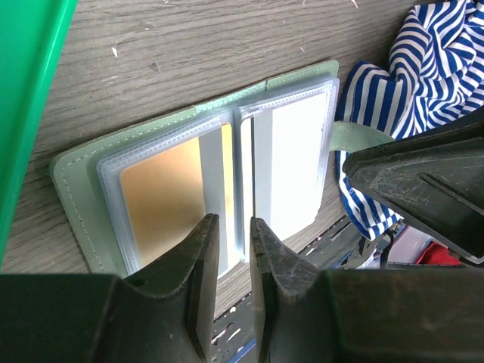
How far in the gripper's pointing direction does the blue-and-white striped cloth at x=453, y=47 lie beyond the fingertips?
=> 0.156 m.
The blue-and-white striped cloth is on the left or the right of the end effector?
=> Right.
